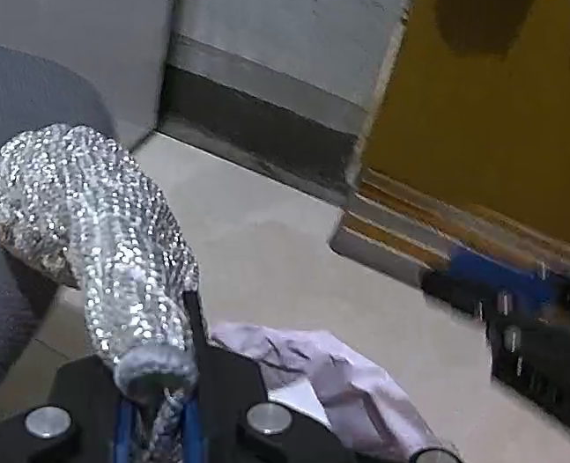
- point column 267, row 339 z-depth: 442 millimeters
- point column 235, row 249 z-depth: 944 millimeters
- point column 107, row 47 to point column 188, row 209 dist: 333 millimeters
